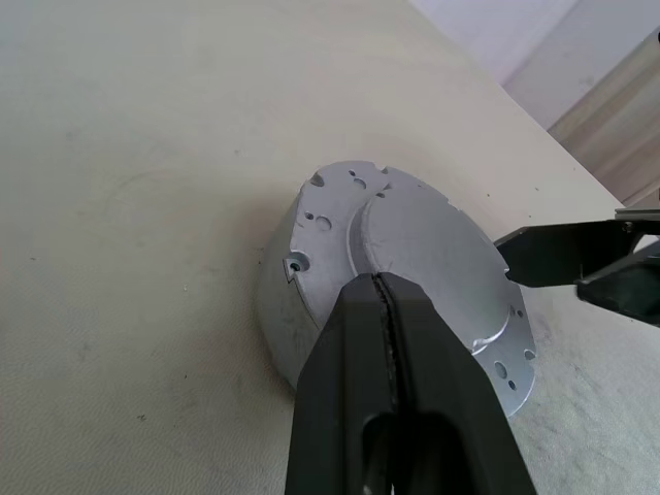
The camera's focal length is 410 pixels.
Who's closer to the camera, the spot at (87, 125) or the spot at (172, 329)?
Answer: The spot at (172, 329).
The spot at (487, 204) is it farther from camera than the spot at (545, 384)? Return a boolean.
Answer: True
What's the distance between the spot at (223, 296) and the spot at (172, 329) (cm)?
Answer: Around 2.0 cm.
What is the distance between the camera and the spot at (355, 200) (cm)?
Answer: Around 13.3 cm.
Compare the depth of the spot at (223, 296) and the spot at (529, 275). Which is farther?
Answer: The spot at (529, 275).
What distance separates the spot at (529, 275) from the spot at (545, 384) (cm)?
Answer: Around 5.5 cm.
